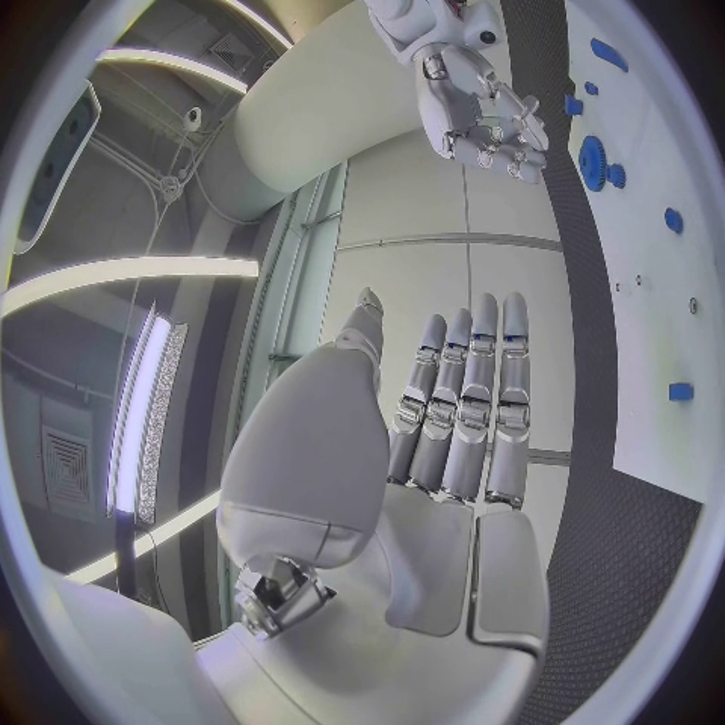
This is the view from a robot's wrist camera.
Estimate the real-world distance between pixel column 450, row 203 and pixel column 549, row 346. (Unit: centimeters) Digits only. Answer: 80.0
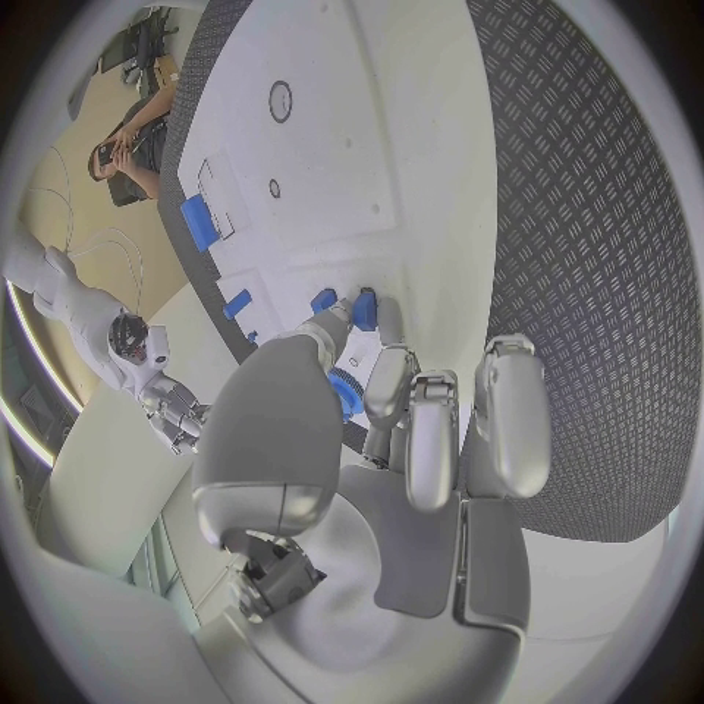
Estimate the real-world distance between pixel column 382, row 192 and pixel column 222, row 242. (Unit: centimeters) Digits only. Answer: 24.6
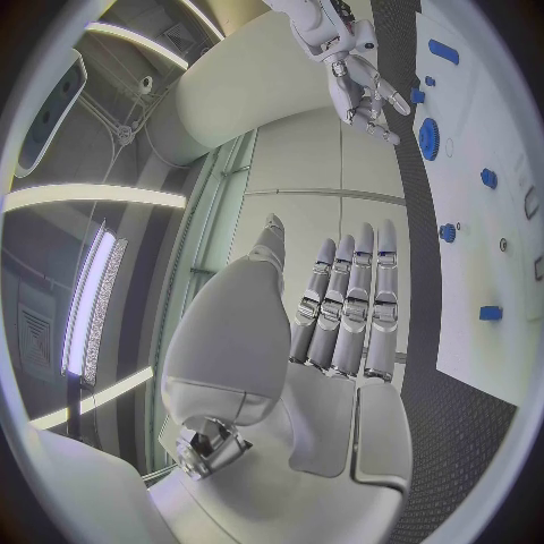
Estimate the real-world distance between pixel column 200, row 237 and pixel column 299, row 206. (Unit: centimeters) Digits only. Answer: 135.4
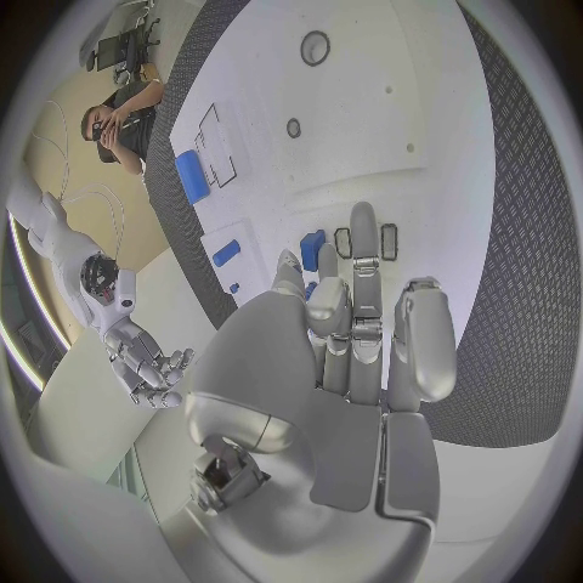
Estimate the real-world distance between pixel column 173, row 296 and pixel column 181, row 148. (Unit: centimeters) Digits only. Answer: 135.6
